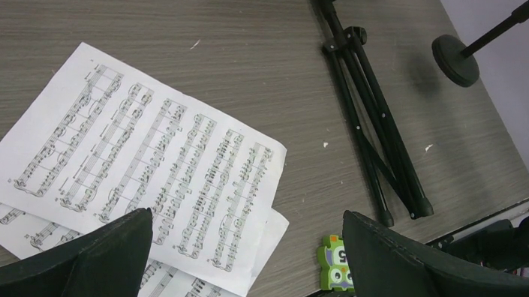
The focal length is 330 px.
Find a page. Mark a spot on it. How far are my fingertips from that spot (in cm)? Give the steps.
Where the fingertips would meet: pixel (246, 218), depth ≈ 14.9 cm
Page: pixel (115, 146), depth ≈ 36.8 cm
Forward = object depth - fingertip depth = 36.8 - 14.9 = 21.9 cm
Right of the fingertips ≈ -15.2 cm
Down from the fingertips ≈ -5.5 cm
Distance = √(forward² + right² + down²) = √(21.9² + (-15.2)² + (-5.5)²) = 27.2 cm
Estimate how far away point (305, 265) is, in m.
0.413
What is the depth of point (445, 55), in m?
0.564
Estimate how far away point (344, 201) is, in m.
0.471
